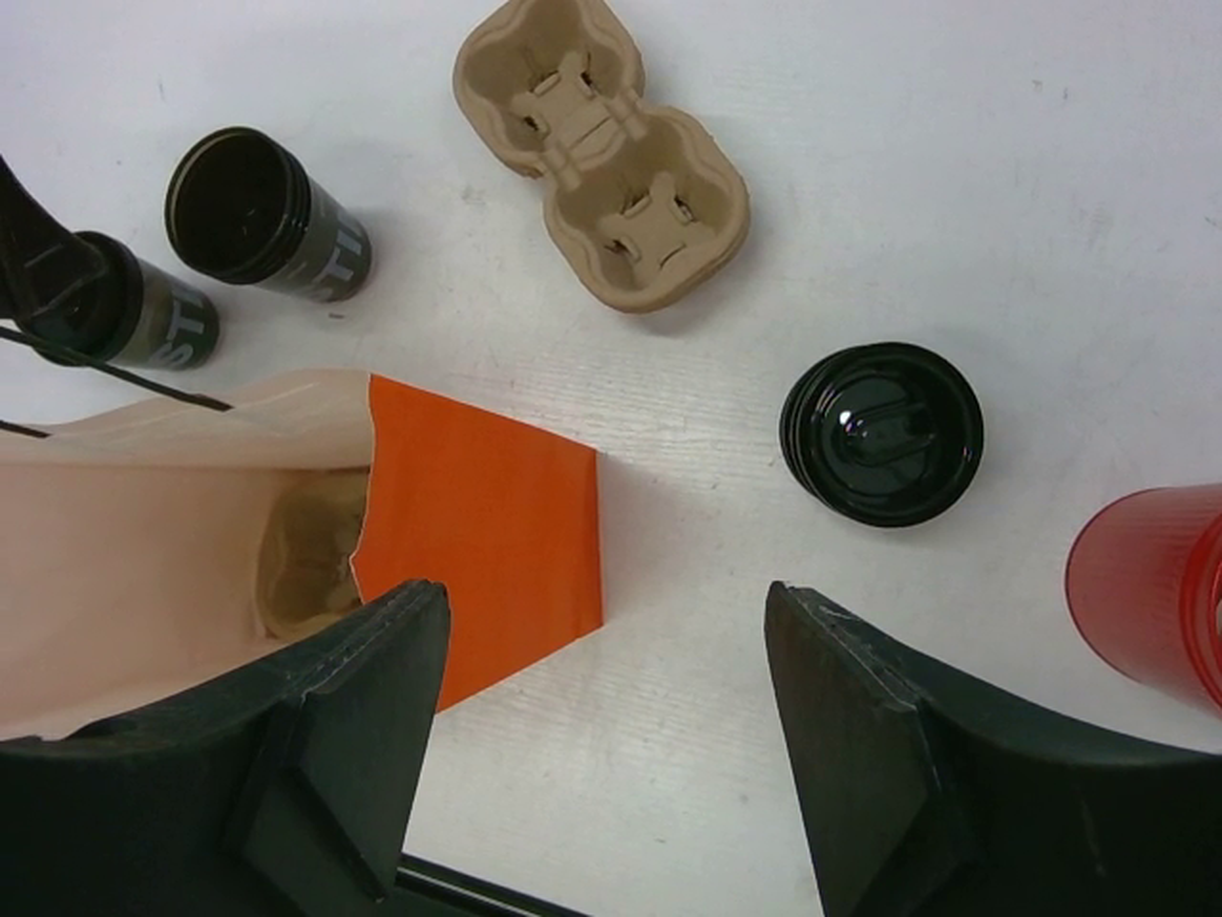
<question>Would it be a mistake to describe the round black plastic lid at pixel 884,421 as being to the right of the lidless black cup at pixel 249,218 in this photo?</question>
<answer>no</answer>
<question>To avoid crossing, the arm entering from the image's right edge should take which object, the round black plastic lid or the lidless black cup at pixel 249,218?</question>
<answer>the round black plastic lid</answer>
